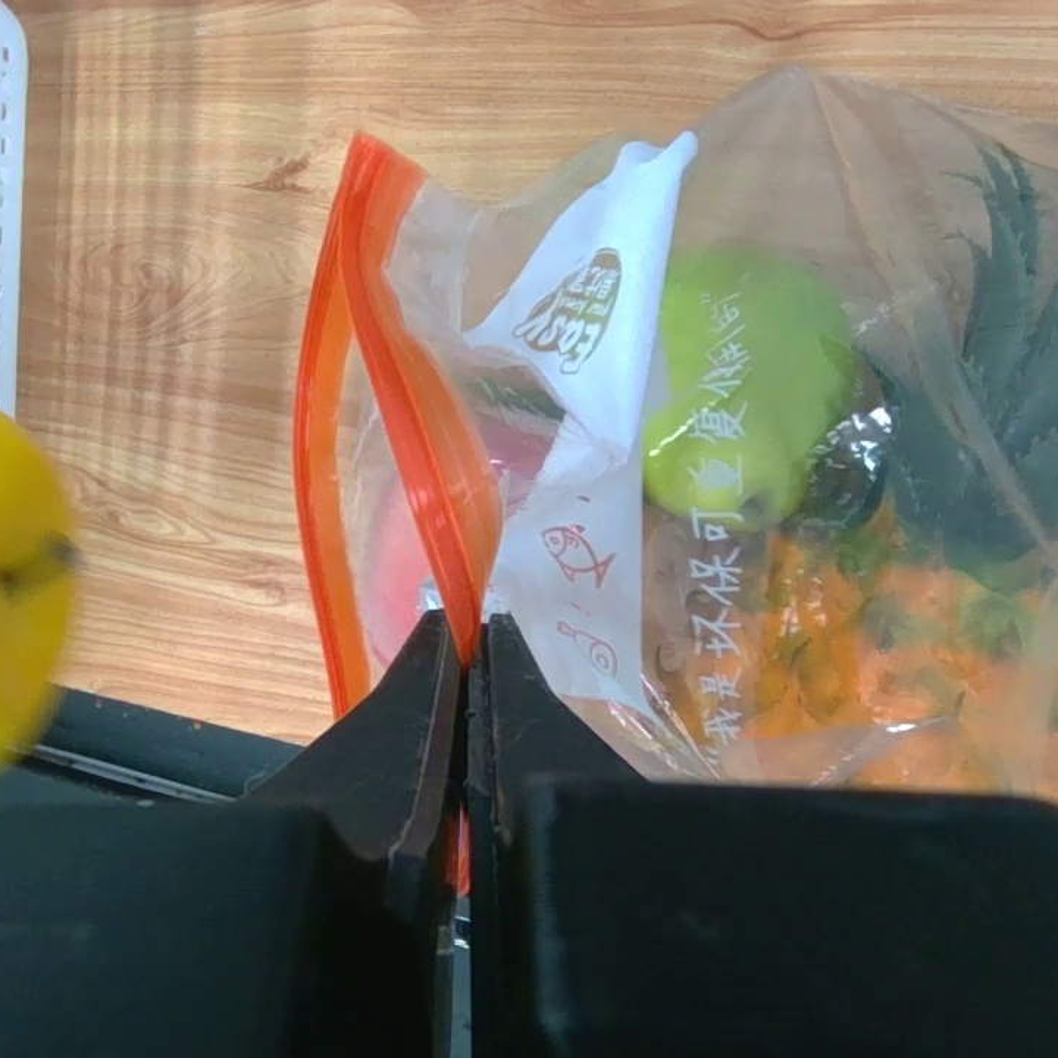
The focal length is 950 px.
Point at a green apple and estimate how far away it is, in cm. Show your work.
Position in the image: (751, 321)
Opposite edges: (734, 528), (769, 253)
Size in pixels = √((769 − 734)² + (528 − 253)²) = 277 px
Actual size ≈ 7.5 cm
Distance from the camera = focal length × actual size / size in pixels = 950 × 7.5 / 277 = 25.7 cm
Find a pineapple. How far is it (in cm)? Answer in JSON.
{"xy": [908, 597], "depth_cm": 25.3}
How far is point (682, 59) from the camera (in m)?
0.279
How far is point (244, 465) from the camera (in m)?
0.346
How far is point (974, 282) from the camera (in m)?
0.251
